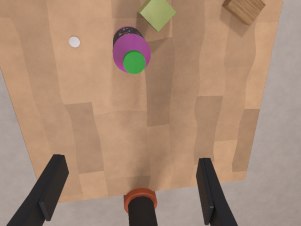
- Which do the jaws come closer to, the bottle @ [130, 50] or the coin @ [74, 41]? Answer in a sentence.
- The bottle is the closer one.
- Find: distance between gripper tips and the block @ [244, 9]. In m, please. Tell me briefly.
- Close to 0.414 metres.
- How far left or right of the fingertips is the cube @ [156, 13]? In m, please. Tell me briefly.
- 0.015 metres to the right, approximately.
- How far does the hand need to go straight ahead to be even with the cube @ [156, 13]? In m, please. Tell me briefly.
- About 0.329 metres, forward only.
